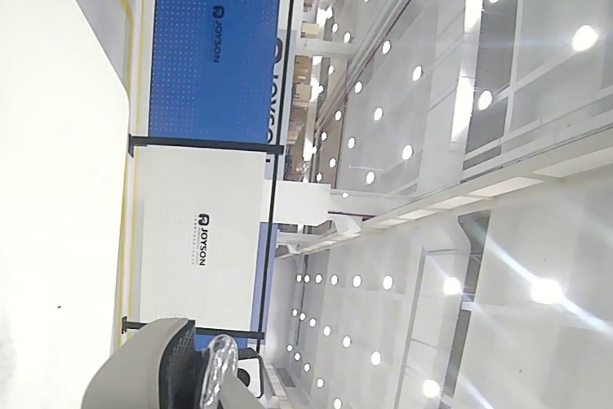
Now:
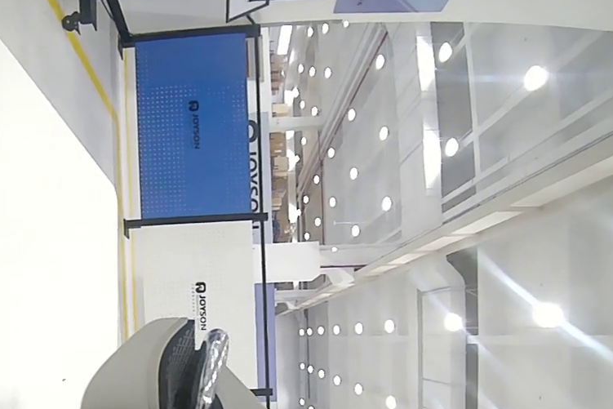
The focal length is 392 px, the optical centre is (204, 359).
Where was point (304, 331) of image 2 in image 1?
[301, 278]
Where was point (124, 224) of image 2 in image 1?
[130, 140]
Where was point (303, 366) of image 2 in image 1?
[295, 313]
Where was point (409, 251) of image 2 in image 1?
[421, 207]
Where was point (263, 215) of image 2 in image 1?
[278, 148]
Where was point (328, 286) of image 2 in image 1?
[333, 234]
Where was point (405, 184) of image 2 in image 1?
[429, 134]
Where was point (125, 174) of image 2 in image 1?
[135, 81]
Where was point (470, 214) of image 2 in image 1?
[490, 176]
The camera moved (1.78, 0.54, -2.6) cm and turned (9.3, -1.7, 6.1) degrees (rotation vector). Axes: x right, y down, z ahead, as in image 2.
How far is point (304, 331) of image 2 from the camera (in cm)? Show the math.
Match in image 1: (301, 278)
Lens distortion: small
With the camera's turn undone = (301, 278) rotated by (-9.3, 1.7, -6.1) degrees = (305, 332)
Parallax in x = 305 − 304 = 1 px, too small to triangulate
Depth by eye ≈ 668.0 cm
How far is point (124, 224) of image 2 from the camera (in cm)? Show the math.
Match in image 1: (130, 140)
Lens distortion: small
With the camera's turn undone = (130, 140) rotated by (-9.3, 1.7, -6.1) degrees = (129, 226)
Parallax in x = 129 − 124 = 5 px, too small to triangulate
Depth by eye ≈ 295.1 cm
